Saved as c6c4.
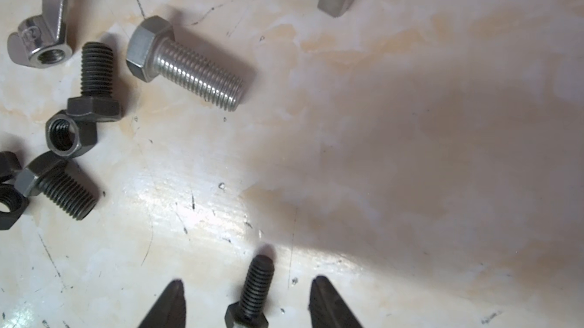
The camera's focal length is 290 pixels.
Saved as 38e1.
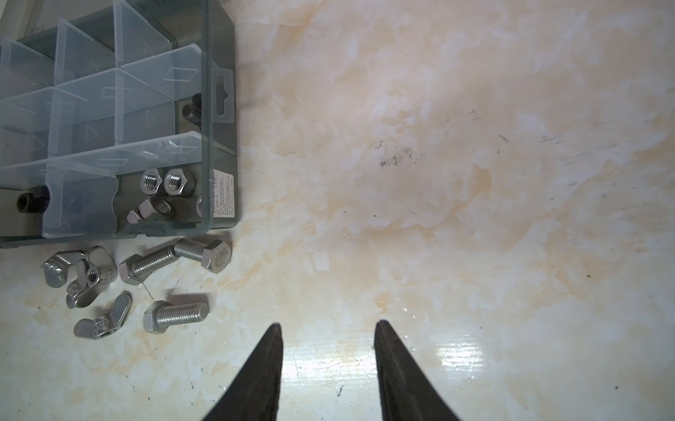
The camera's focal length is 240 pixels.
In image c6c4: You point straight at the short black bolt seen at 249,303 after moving 0.0 in left and 1.5 in down.
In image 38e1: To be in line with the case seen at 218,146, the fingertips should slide 3.6 in left.
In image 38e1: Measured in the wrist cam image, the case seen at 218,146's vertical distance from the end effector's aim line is 1.7 in up.
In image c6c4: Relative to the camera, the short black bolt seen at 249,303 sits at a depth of 5.3 in.
